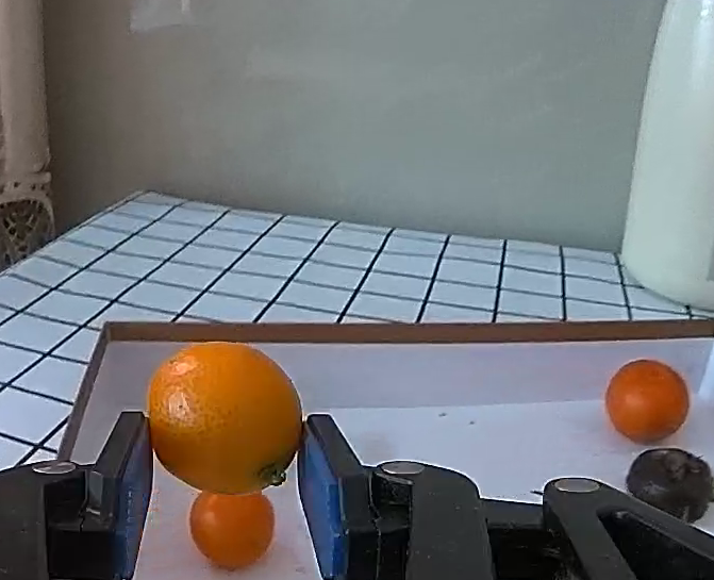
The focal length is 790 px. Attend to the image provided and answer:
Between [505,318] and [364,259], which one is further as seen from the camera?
[364,259]

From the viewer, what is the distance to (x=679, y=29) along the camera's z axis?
0.504 metres

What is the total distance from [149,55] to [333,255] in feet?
0.885

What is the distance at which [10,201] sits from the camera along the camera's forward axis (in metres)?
0.674

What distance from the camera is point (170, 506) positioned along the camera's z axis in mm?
312

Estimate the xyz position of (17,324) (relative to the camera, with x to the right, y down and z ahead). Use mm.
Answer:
(-205, 23, 454)

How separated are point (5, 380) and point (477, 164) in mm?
422

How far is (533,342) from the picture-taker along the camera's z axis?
15.61 inches

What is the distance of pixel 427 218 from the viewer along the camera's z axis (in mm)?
685

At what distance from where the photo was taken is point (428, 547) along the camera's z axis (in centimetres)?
8.6

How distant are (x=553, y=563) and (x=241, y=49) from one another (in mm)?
638

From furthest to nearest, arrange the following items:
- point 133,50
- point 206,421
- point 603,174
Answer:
point 133,50
point 603,174
point 206,421

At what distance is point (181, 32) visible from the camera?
67.5 cm

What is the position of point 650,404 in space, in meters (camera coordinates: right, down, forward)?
(0.143, 0.056, 0.364)

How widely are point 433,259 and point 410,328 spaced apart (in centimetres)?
22.1

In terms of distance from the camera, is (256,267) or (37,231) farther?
(37,231)

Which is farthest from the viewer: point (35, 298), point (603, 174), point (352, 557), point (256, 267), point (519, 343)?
point (603, 174)

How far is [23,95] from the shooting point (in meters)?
0.650

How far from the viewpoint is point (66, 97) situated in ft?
2.362

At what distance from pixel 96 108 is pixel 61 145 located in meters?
0.057

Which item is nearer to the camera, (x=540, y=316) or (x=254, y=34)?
(x=540, y=316)

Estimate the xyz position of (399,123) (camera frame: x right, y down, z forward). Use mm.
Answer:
(38, -139, 664)

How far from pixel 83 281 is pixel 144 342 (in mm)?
181
